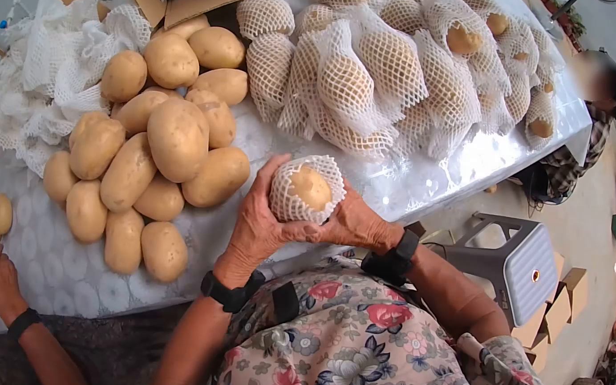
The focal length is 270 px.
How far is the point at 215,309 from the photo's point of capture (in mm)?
291

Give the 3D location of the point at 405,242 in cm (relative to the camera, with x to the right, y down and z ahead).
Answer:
(12.3, 6.1, 32.3)

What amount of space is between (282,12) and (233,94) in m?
0.17

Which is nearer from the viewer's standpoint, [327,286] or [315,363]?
[315,363]

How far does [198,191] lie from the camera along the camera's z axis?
14.12 inches

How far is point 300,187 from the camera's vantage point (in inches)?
11.12

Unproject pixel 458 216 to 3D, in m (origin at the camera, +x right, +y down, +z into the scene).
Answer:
(0.716, 0.102, 1.155)

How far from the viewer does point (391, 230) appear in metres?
0.34

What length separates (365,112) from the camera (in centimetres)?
34.0

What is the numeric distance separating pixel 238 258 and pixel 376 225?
17.6 cm

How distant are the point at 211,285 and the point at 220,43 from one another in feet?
1.22

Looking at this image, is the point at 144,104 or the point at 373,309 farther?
the point at 144,104

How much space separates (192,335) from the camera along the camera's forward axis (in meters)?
0.27

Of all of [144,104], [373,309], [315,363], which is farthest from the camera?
[144,104]

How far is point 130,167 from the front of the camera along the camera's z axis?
29.8cm

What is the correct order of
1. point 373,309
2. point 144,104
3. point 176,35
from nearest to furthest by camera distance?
point 373,309 → point 144,104 → point 176,35

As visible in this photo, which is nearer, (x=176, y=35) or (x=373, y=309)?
(x=373, y=309)

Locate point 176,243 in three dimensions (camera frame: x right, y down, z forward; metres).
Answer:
(-0.190, 0.073, 0.361)

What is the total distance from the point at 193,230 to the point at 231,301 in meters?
0.15

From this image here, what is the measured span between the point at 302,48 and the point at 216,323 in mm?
399

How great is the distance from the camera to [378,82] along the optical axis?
1.148ft

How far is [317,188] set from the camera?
29.3cm

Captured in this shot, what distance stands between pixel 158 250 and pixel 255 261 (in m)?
0.16
